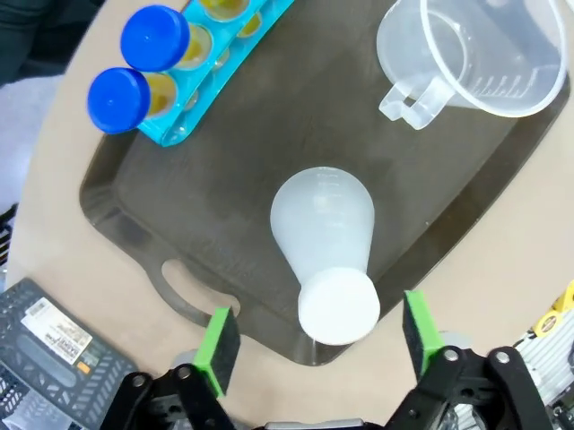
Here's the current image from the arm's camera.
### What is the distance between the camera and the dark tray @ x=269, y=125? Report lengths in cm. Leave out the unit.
24.8

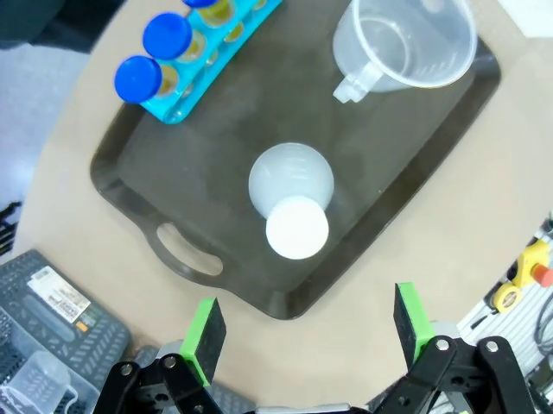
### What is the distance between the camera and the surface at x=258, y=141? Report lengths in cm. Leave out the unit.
30.9

